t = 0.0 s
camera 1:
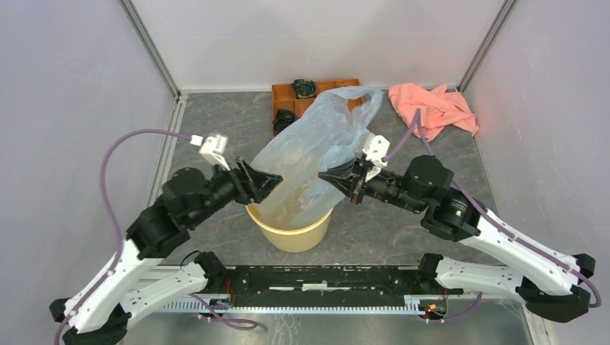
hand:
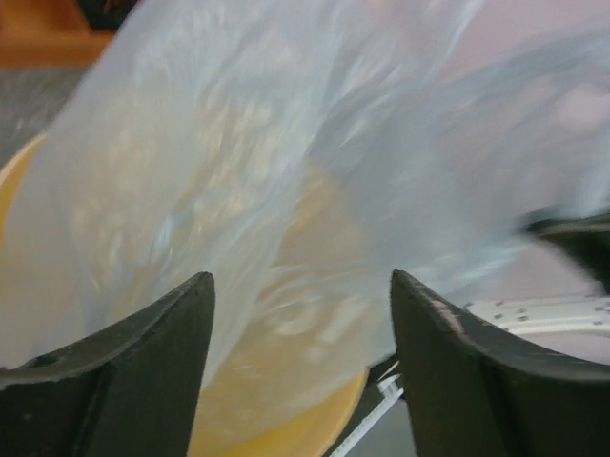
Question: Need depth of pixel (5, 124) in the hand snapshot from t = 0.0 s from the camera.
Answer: 39.6 cm

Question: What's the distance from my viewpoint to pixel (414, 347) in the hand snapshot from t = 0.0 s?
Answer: 11.2 cm

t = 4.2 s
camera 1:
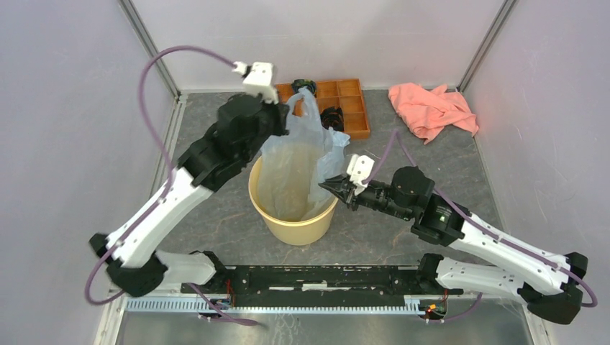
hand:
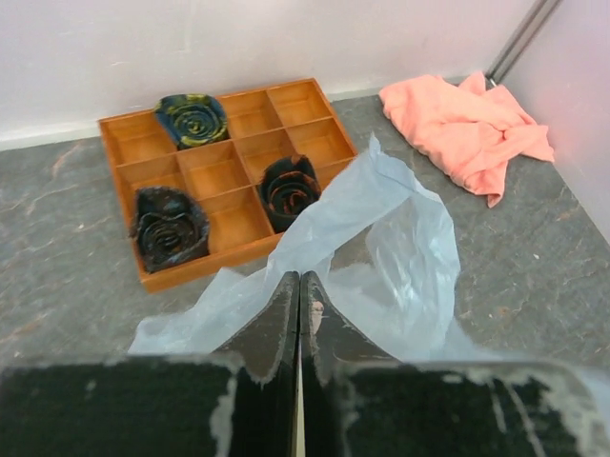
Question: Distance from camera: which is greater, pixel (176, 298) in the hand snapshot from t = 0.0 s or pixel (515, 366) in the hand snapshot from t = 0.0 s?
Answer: pixel (176, 298) in the hand snapshot from t = 0.0 s

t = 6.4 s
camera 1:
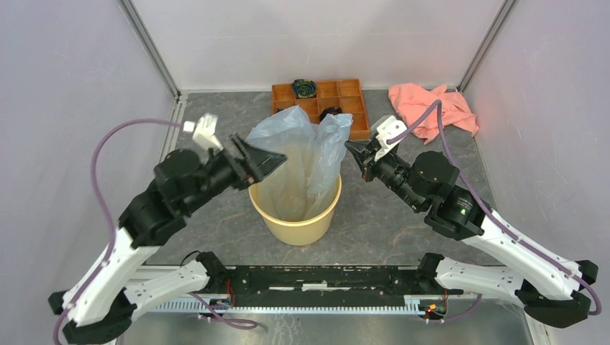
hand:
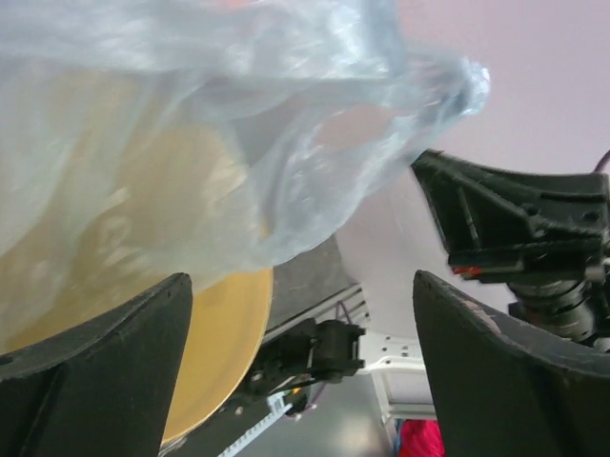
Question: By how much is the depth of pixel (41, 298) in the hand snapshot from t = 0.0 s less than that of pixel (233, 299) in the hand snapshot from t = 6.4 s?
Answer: 14.4 cm

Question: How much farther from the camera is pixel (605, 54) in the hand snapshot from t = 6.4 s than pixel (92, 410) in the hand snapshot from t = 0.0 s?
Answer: 57.1 cm

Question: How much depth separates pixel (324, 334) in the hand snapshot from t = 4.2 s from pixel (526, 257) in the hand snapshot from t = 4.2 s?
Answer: 56.1 cm

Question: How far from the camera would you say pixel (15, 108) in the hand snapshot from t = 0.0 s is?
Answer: 40.5 cm

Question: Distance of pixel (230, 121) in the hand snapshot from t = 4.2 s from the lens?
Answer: 66.5 cm

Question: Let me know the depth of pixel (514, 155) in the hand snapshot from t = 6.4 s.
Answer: 72.7 cm

